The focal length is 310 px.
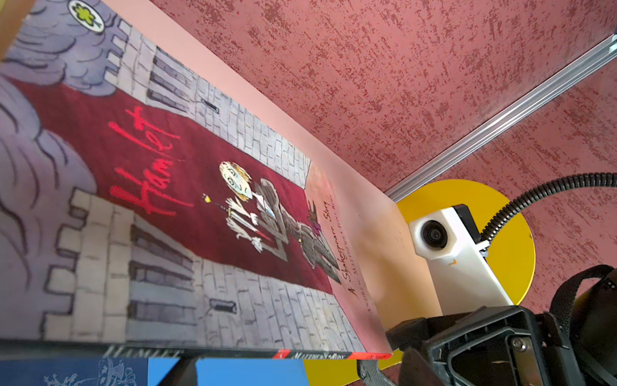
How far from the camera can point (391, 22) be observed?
47.8cm

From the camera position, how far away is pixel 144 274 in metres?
0.090

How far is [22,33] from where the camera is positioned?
99mm

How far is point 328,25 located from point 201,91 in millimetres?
337

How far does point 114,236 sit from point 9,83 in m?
0.050

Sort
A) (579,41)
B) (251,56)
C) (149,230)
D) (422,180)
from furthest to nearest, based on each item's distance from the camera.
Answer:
(422,180) > (579,41) > (251,56) > (149,230)

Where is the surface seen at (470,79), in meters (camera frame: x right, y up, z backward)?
(0.332, 0.218, -0.652)

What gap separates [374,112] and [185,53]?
483 mm

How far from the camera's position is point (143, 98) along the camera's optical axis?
0.131m

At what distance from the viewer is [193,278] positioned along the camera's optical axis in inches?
4.06

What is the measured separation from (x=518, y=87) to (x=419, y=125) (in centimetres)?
25.5

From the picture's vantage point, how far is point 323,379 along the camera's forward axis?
20.35 inches

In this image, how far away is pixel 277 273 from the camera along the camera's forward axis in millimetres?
141

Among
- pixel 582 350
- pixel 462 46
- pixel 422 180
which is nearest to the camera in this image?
pixel 582 350

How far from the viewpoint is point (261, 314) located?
11.8 cm

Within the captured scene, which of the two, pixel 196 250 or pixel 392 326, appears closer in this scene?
pixel 196 250

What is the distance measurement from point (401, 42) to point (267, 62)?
22.5 centimetres

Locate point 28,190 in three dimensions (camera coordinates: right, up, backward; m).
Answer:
(-0.070, 0.001, -0.076)

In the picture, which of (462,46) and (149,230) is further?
(462,46)

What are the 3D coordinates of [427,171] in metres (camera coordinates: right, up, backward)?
(0.334, 0.058, -0.895)

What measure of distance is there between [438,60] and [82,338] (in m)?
0.639

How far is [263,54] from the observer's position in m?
0.449

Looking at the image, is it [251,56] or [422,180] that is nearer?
[251,56]
